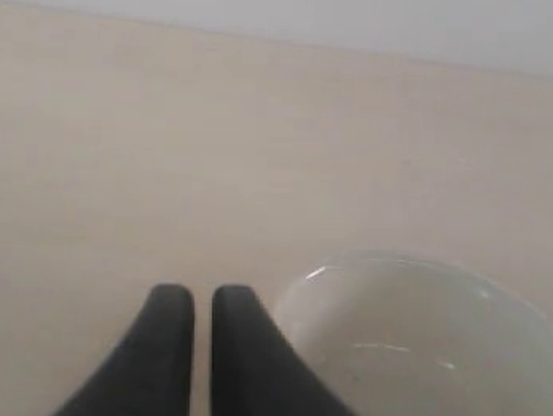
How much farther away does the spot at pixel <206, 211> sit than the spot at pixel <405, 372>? The spot at pixel <206, 211> sits 3.5 in further back.
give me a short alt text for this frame Blurry wrist-camera view of a dark gripper next to a pale round dish on a light tan surface.
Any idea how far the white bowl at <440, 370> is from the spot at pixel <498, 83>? The distance is about 14.5 in.
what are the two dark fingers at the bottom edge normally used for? gripping and picking things up
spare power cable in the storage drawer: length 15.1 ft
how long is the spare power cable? The spare power cable is 15.1 ft long.
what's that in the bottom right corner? It's a pale, shiny bowl, partly cut off by the frame.
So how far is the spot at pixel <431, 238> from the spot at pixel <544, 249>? Estimated: 2.7 in.
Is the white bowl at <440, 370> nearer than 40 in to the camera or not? yes
